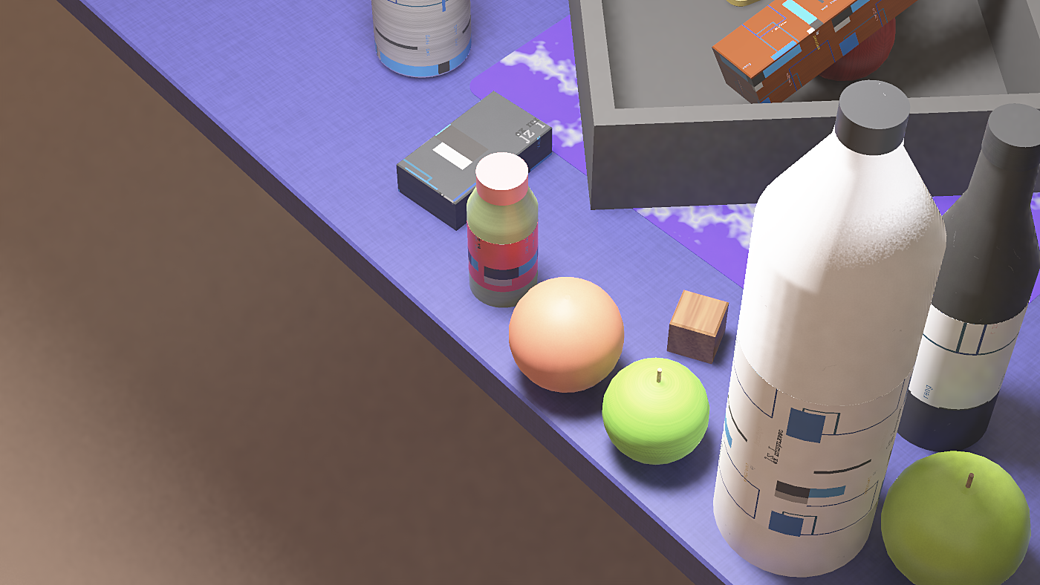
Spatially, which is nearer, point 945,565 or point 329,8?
point 945,565

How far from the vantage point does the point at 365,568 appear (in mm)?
1937

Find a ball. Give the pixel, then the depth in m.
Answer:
[566,334], 1.024 m

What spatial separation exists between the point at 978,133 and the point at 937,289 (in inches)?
8.31

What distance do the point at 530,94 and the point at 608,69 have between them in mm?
105

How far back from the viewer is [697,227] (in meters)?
1.156

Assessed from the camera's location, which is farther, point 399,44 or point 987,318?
point 399,44

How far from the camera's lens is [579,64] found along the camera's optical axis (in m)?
1.215

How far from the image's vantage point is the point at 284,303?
2.171 metres

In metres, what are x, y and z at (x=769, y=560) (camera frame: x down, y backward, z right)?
(0.144, -0.986, 0.134)

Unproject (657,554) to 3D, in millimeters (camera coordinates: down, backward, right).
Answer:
(277, -1948, 145)

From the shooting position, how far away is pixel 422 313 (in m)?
1.118

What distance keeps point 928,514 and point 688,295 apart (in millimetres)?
212

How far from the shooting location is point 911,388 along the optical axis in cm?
101.9

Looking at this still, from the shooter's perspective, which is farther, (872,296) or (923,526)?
(923,526)

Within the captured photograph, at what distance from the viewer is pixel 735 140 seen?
3.688ft

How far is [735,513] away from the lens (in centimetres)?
97.9

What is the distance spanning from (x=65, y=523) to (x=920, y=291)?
1350 mm
